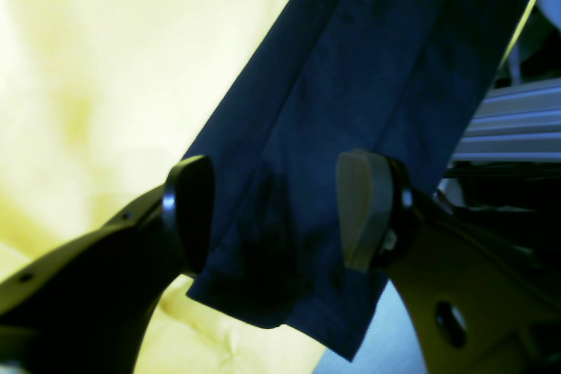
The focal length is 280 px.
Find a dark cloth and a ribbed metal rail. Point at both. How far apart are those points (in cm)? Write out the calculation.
Dark cloth: at (360, 93), depth: about 20.5 cm
Ribbed metal rail: at (541, 119), depth: about 26.9 cm
Difference in the image plane: about 19.4 cm
Depth difference = 26.9 - 20.5 = 6.4 cm
Straight-line distance = sqrt(difference in the image plane^2 + depth difference^2) = sqrt(19.4^2 + 6.4^2) = 20.4 cm
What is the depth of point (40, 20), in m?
0.136
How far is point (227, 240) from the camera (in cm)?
18.1
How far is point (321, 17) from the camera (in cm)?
18.7
